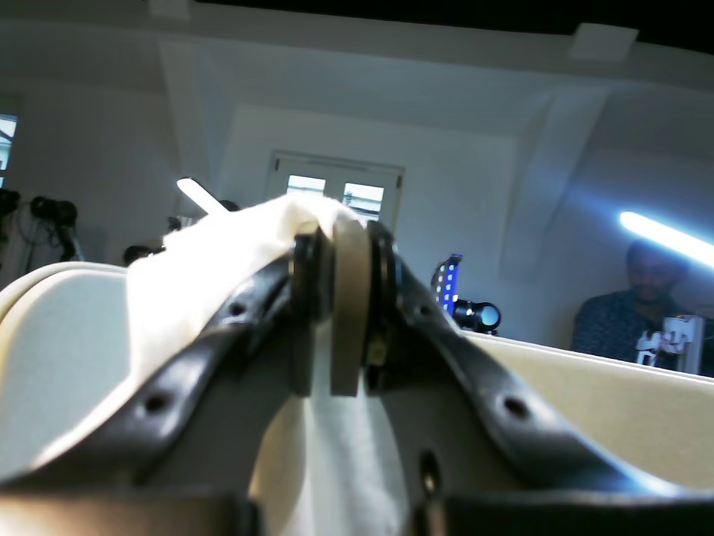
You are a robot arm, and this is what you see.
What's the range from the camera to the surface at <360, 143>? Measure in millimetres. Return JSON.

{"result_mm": 2577}

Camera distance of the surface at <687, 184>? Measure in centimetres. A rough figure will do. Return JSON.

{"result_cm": 236}

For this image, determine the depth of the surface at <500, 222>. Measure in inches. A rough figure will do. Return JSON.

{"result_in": 99}

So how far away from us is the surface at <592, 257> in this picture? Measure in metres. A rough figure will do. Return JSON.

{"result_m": 2.46}

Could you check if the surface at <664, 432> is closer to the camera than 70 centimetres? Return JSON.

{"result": true}

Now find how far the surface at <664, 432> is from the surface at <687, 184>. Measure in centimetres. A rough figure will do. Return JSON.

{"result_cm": 251}

